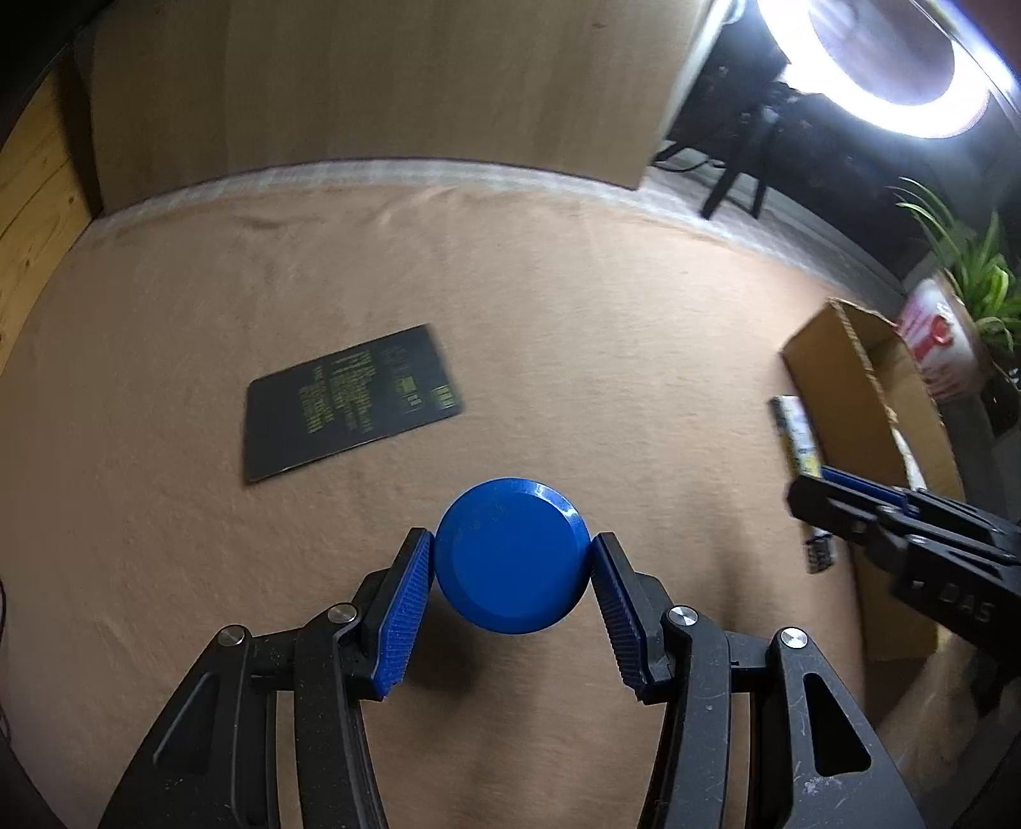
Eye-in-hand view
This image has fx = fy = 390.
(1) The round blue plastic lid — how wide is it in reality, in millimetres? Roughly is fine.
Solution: 47 mm
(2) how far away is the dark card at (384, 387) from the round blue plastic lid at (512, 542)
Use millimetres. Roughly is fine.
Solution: 96 mm
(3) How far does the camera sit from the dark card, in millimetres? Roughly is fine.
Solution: 170 mm
